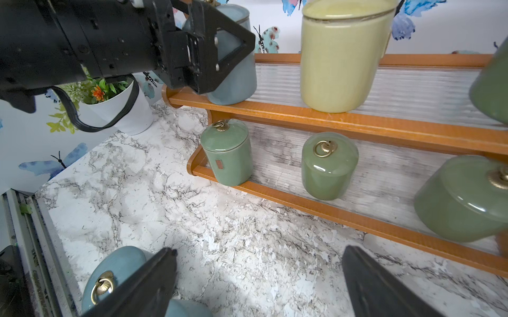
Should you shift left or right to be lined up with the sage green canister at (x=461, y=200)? Hmm, right.
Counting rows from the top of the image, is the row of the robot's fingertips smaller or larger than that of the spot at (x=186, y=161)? The row number is larger for the robot's fingertips.
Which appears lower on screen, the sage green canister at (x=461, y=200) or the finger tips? In the frame, the finger tips appear lower than the sage green canister at (x=461, y=200).
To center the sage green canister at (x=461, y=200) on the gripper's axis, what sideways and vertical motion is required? Shift 21.6 cm to the right and 3.4 cm down.
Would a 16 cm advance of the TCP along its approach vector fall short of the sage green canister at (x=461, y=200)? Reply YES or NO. NO.
